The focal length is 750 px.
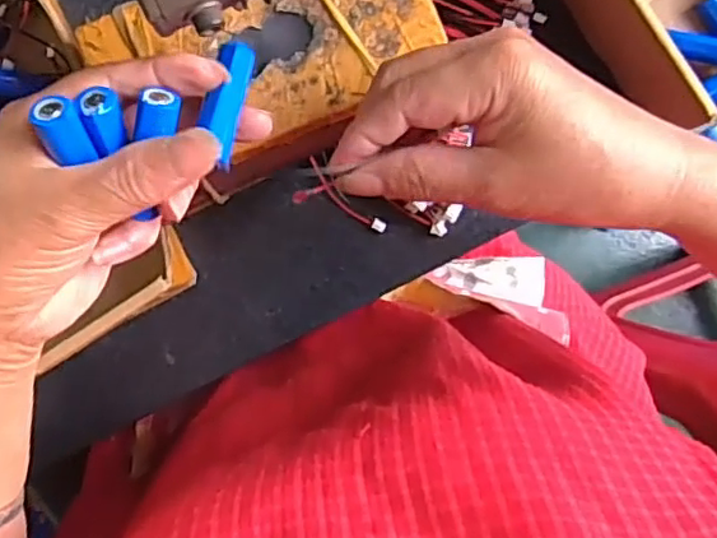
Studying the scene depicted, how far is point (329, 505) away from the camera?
0.854ft

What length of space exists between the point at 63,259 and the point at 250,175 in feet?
0.35

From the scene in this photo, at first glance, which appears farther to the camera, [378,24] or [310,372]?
[310,372]

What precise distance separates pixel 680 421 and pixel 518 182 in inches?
24.25

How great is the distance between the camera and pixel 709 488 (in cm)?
25.3

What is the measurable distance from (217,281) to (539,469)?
0.21 m

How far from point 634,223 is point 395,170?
0.279 feet

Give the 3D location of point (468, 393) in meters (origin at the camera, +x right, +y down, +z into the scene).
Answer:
(0.041, 0.045, 0.296)

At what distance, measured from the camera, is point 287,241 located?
408 millimetres

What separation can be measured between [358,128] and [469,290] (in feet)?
0.83

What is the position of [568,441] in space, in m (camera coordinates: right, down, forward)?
(0.070, 0.056, 0.264)

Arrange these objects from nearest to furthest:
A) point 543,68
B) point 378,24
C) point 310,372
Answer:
1. point 543,68
2. point 378,24
3. point 310,372

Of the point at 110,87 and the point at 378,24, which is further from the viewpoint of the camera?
the point at 378,24

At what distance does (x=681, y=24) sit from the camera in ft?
1.41

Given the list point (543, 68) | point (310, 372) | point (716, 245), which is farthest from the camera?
point (310, 372)

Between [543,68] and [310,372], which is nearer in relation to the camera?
[543,68]

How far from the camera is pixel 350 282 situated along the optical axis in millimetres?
415

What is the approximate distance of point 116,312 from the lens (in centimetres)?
34.0

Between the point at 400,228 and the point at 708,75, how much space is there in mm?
198

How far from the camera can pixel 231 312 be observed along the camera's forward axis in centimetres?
41.0

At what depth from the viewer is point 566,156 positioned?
250 millimetres

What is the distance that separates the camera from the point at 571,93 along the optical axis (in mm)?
248

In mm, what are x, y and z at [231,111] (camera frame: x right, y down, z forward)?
(-46, -57, 259)
